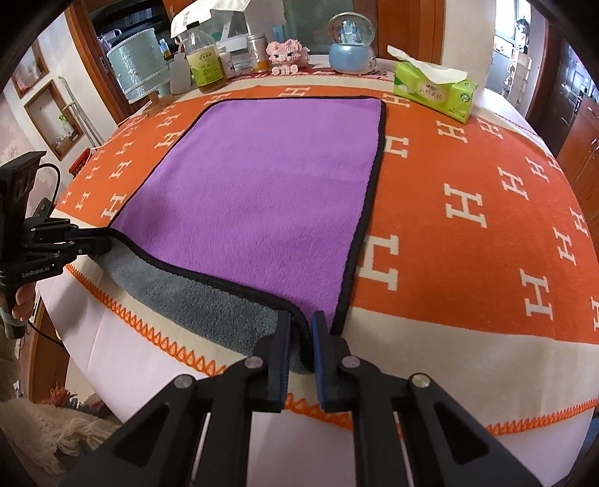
I need to know which is nearer the camera, the spot at pixel 364,321 or the towel at 261,195.
spot at pixel 364,321
The green tissue box at 434,93 is how far from the towel at 261,195? In cm, please. Just the number.
30.7
which is deeper the green tissue box at 434,93 or the spot at pixel 441,199
green tissue box at 434,93
What's the as-the-crow-flies distance from the spot at pixel 464,355 to the spot at pixel 239,333? In cm, please. Just the number.
15.4
Let me know the depth of the spot at pixel 142,138. In cm, please. Just the number.
34.9
